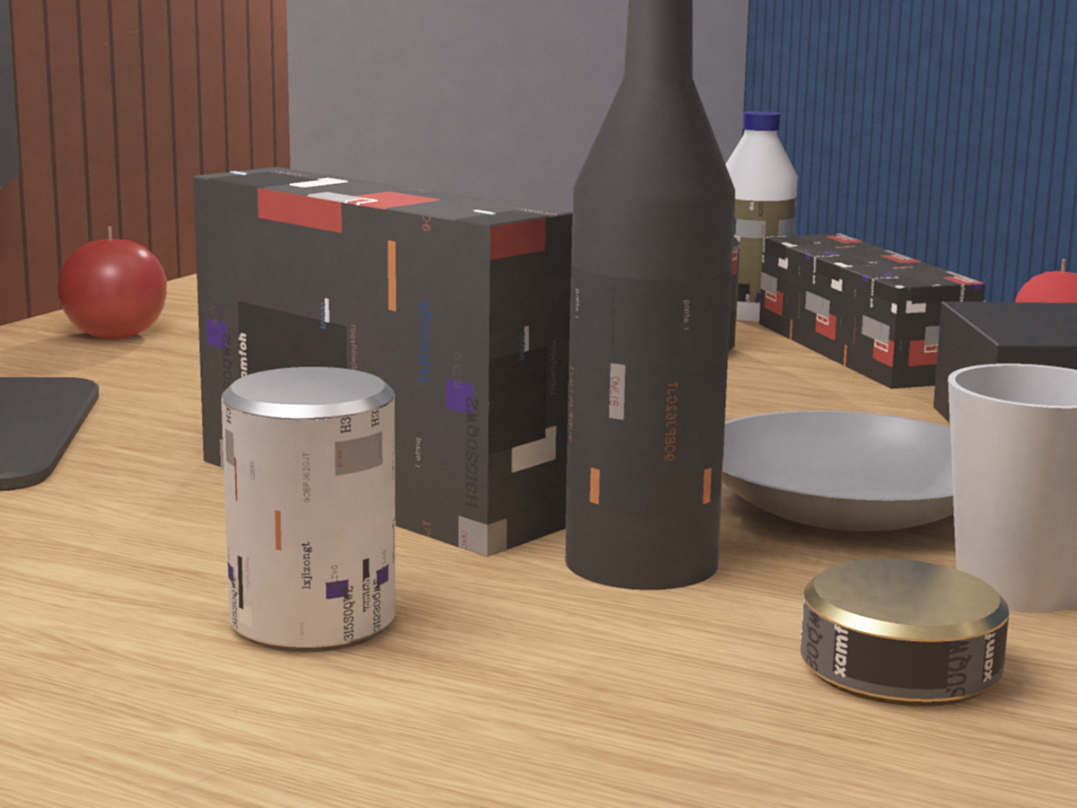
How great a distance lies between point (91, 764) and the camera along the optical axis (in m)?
0.63

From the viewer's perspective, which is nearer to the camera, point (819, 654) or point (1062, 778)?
point (1062, 778)

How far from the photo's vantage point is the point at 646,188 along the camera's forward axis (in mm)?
765

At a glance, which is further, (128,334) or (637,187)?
(128,334)

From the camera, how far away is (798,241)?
1343mm

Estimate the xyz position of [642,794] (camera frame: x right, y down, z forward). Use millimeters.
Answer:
(37, 141, 618)

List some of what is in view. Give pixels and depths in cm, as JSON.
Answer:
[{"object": "bowl", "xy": [841, 468], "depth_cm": 98.5}, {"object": "box", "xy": [860, 304], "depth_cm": 122.1}]

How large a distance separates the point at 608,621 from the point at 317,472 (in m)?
0.16

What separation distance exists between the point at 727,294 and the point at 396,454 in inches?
7.80

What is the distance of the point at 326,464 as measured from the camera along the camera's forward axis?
28.02 inches

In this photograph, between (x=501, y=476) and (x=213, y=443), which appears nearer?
(x=501, y=476)

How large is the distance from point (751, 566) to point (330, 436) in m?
0.24

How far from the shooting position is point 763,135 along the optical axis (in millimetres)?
1376

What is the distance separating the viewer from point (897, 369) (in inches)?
46.68

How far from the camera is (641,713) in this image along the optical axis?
2.242ft

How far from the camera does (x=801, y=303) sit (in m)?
1.31

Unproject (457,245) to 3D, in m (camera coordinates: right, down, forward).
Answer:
(-0.039, -0.076, 0.825)

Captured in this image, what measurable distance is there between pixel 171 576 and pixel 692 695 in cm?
26.9
